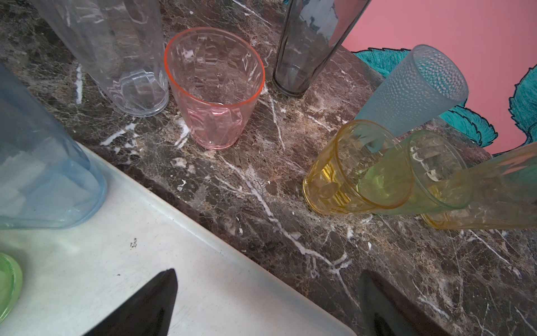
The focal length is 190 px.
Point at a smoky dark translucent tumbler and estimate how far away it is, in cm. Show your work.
Pixel: (319, 21)
Endpoints: (285, 17), (334, 51)
Apparent span = √((334 - 285)² + (51 - 17)²) = 60 px
Real span ≈ 7.1 cm
Depth = focal length · real span / apparent span = 190 · 7.1 / 60 = 22.5 cm
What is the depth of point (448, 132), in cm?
38.2
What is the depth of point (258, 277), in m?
0.19
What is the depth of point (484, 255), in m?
0.29
